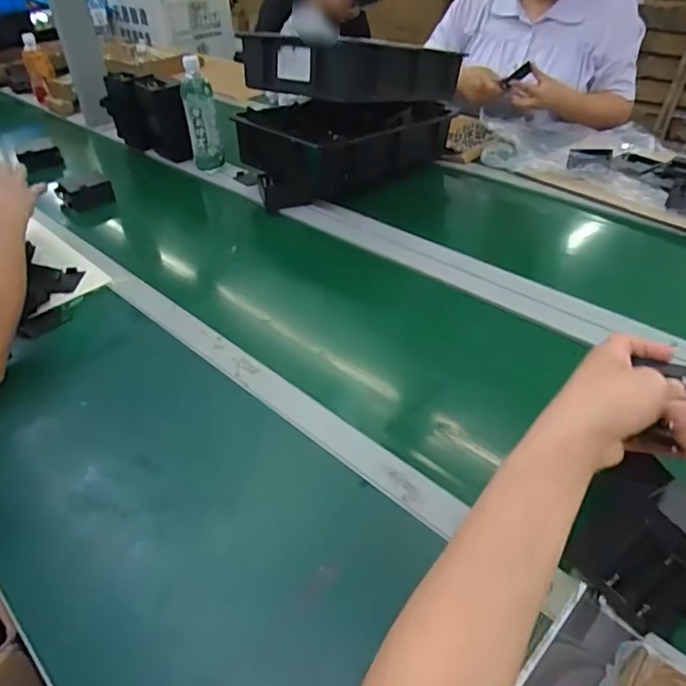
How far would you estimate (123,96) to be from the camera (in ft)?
4.108

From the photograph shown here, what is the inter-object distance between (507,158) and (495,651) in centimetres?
102.8

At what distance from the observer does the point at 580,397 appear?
1.211 ft

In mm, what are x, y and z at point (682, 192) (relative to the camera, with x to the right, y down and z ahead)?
(586, -259, 932)

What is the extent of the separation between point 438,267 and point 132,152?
946 mm

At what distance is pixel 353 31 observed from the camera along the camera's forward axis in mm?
2064

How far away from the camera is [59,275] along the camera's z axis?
2.802 feet

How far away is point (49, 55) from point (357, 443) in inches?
72.57

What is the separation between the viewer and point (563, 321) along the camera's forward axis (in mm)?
801

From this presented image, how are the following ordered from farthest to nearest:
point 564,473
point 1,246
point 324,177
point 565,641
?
point 324,177, point 1,246, point 565,641, point 564,473

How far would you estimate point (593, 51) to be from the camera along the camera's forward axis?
1341mm

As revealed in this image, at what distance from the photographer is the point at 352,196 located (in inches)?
41.04

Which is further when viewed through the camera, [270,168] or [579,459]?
[270,168]

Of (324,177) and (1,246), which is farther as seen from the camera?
(324,177)

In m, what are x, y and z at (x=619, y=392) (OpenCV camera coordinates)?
(0.189, 0.034, 0.369)

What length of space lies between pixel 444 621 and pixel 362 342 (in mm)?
872

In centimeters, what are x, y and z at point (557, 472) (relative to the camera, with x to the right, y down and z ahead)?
(14.0, 8.5, 35.4)

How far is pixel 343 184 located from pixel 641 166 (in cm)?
60.8

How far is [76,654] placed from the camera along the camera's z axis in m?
0.437

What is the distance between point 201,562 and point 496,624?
0.282 metres

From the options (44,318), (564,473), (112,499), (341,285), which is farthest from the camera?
(341,285)

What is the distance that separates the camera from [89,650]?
17.32 inches

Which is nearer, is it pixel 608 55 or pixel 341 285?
pixel 341 285
